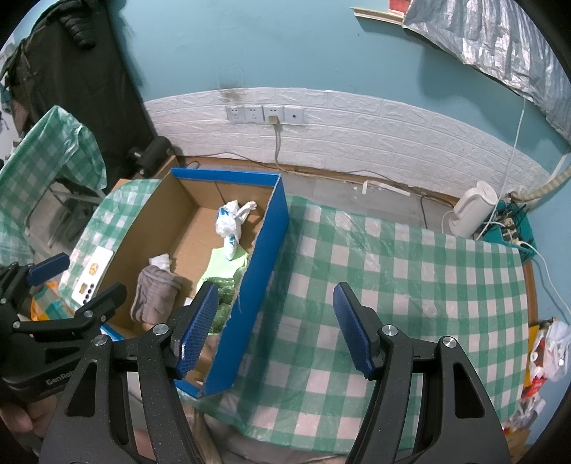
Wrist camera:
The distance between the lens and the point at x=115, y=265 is 28.3 cm.
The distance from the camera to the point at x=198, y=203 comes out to 44.8 cm.
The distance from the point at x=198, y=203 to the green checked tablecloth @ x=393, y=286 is 41.1 cm.
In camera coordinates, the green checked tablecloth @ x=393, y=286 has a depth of 32.9 cm.
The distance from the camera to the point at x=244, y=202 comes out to 38.9 cm.
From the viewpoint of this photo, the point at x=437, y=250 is 33.8 cm away.
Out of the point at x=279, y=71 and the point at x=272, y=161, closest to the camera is the point at x=279, y=71.
